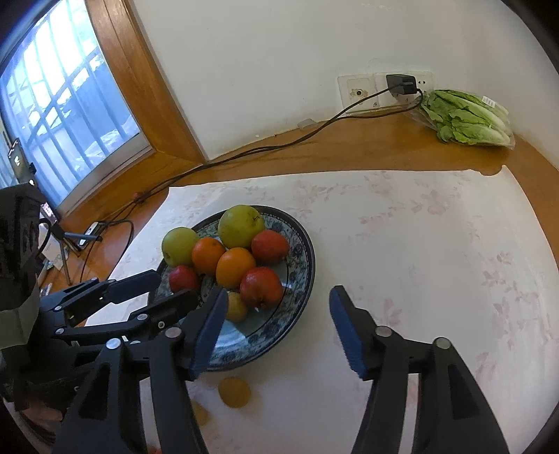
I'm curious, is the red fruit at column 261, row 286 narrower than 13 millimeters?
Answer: No
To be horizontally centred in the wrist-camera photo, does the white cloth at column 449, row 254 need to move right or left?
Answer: Left
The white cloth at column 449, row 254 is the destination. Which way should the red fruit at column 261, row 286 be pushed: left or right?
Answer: Right
